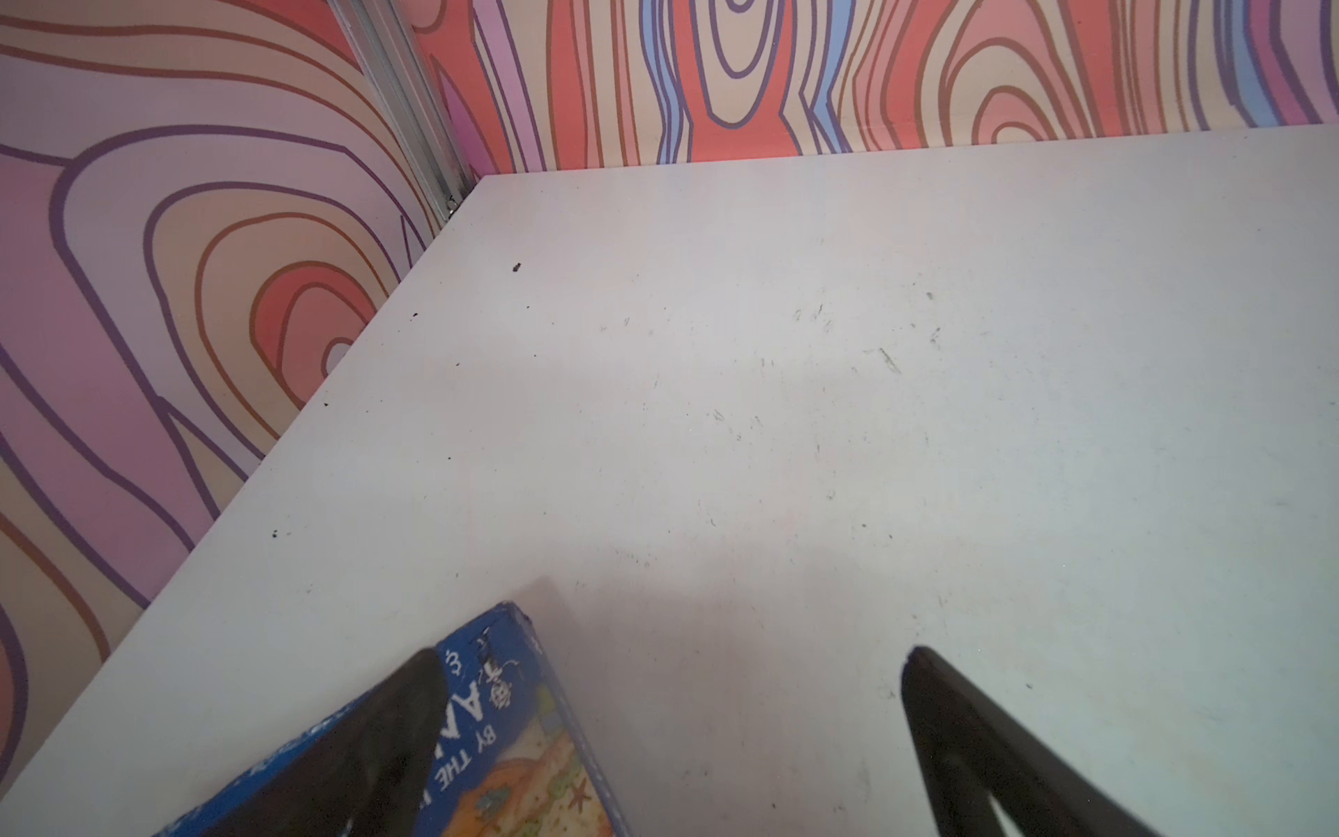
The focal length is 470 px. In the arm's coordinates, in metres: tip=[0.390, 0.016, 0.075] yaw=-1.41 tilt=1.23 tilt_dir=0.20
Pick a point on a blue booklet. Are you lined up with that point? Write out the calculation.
Blue booklet: pixel (521, 762)
Going straight down, the gripper lands at: (692, 742)
Gap right in the picture ≈ -0.043 m
Gap up in the picture ≈ -0.007 m
Picture right, in the arm's axes = (cos(yaw), sin(yaw)) = (cos(-1.41), sin(-1.41)) = (0.160, -0.987)
Picture up, in the arm's axes = (-sin(yaw), cos(yaw)) = (0.987, 0.160)
Move = gap right × picture right + gap up × picture up = -0.043 × (0.160, -0.987) + (-0.007) × (0.987, 0.160) = (-0.014, 0.041) m
Goal = tip + move = (0.390, 0.016) + (-0.014, 0.041) = (0.376, 0.057) m
Length of the move = √((-0.014)² + 0.041²) = 0.043 m
Lined up (within 0.02 m)? 0.043 ≥ 0.02, so no
